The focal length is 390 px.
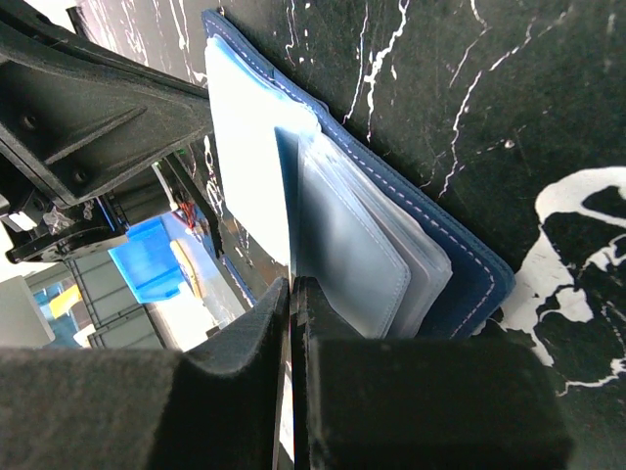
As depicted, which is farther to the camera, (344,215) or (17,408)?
(344,215)

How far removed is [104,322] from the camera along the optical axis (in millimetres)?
2260

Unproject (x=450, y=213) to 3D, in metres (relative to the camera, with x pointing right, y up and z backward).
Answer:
(0.034, 0.006, -0.097)

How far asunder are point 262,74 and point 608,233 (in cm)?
11.6

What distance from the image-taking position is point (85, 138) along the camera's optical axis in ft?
0.55

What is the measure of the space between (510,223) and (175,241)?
0.70m

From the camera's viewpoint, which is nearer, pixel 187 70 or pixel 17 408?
pixel 17 408

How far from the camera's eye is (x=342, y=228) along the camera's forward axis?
0.426 ft

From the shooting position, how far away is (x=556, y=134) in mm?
67

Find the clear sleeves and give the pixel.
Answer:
[357,245]

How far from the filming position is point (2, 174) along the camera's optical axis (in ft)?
0.53

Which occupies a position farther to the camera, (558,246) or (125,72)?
(125,72)

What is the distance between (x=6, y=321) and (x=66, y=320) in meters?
1.91

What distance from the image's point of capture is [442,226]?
0.332ft

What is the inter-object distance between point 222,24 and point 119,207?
0.882 ft

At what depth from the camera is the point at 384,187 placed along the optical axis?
110 mm

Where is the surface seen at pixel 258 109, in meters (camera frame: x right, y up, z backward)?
(-0.021, 0.048, -0.143)

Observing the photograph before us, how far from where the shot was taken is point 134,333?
7.333 feet
